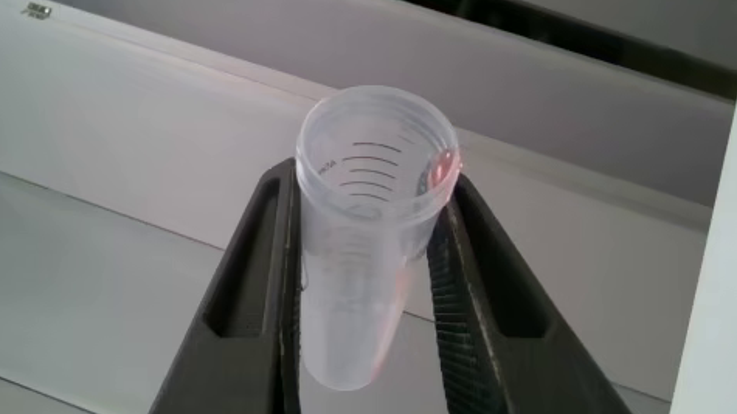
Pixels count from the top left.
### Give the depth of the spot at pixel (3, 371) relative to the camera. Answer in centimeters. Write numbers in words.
ninety-five centimetres

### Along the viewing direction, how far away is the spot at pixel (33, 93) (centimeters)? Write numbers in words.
eighty-eight centimetres

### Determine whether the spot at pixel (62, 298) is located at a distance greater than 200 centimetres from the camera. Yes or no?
no

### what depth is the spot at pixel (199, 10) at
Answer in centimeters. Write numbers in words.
one hundred centimetres

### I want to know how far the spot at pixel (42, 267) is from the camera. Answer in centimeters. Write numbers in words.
one hundred centimetres

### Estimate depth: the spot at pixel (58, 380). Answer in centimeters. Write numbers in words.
ninety-five centimetres

